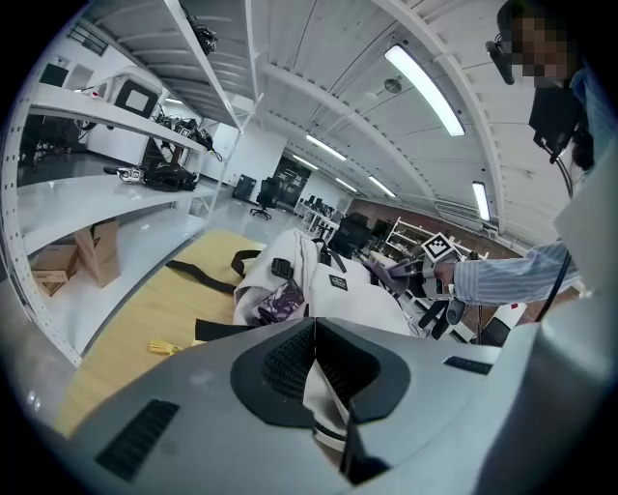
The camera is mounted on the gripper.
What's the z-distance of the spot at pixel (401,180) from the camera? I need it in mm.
around 3647 mm

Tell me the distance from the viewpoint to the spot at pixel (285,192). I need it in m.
around 5.090 m

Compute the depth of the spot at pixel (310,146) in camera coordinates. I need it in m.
around 4.386 m

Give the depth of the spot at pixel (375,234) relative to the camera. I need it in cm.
around 475.6 cm

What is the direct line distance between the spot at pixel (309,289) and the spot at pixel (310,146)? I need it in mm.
around 5406 mm

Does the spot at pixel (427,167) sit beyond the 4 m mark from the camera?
no

